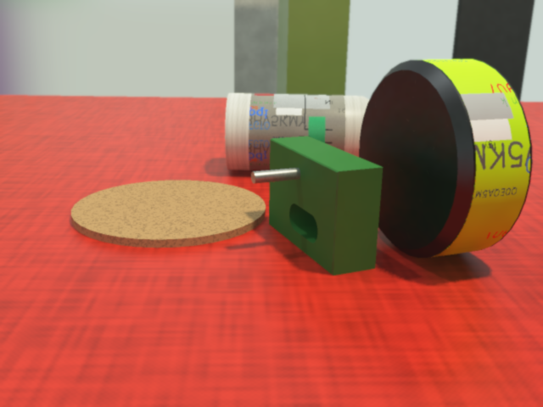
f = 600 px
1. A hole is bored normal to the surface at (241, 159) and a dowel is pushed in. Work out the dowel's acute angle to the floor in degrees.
34
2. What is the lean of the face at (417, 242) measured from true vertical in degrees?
0
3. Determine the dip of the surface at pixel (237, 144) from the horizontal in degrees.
83
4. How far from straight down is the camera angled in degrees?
72
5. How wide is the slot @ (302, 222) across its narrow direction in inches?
0.5
